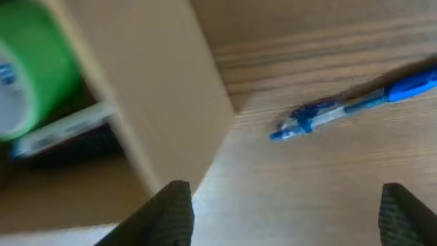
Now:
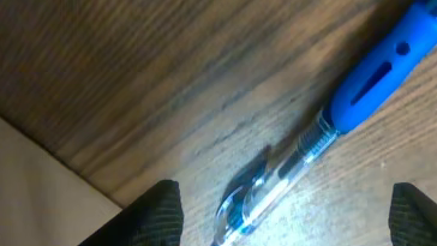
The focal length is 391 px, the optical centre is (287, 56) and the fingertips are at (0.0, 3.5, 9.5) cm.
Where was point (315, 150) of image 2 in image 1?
[371, 104]
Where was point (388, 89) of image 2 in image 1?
[419, 91]
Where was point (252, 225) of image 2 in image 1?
[312, 129]
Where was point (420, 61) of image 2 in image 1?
out of view
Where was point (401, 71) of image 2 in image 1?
[429, 86]
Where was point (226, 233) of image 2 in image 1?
[294, 129]
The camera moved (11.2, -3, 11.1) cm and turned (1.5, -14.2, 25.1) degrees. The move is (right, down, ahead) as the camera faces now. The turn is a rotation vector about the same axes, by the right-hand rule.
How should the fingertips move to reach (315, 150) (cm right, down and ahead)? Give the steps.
Same point in image 1: (371, 104)
Lens distortion: small
Without the rotation = (371, 104) rotated by (-1.5, 14.2, -25.1) degrees = (494, 53)
Parallax in x = 494 - 315 = 179 px
Pixels from centre = 494 - 287 = 207 px
Depth = (focal length * move right - pixels from centre * move ahead) / parallax = (391 * 11.2 - 207 * 11.1) / 179 = (4379.2 - 2297.7) / 179 = 2081.5 / 179 = 11.6 cm
Right of the camera = (x - centre x) * depth / focal length = (315 - 287) * 11.6 / 391 = 0.8 cm
Down from the camera = (y - centre y) * depth / focal length = (150 - 56) * 11.6 / 391 = 2.8 cm
Offset = (right, down, depth) - fingertips = (0.8, 2.8, 11.6) - (0.0, 3.5, 9.5) = (0.8, -0.7, 2.1) cm
Between the fingers? no
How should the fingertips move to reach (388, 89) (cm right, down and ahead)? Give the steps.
Same point in image 1: (419, 91)
Lens distortion: small
Without the rotation = (419, 91) rotated by (-1.5, 14.2, -25.1) degrees = (542, 16)
Parallax in x = 542 - 388 = 154 px
Pixels from centre = 542 - 287 = 255 px
Depth = (focal length * move right - pixels from centre * move ahead) / parallax = (391 * 11.2 - 255 * 11.1) / 154 = (4379.2 - 2830.5) / 154 = 1548.7 / 154 = 10.1 cm
Right of the camera = (x - centre x) * depth / focal length = (388 - 287) * 10.1 / 391 = 2.6 cm
Down from the camera = (y - centre y) * depth / focal length = (89 - 56) * 10.1 / 391 = 0.9 cm
Offset = (right, down, depth) - fingertips = (2.6, 0.9, 10.1) - (0.0, 3.5, 9.5) = (2.6, -2.6, 0.6) cm
Between the fingers? no
